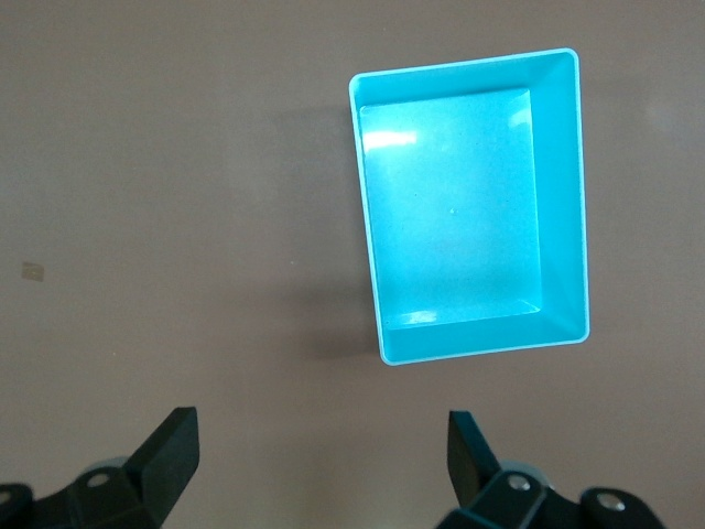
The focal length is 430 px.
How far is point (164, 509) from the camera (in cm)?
12.2
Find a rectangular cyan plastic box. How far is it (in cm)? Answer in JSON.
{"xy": [468, 146], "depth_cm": 54.3}
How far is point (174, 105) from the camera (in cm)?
53.8
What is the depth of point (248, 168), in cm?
54.9
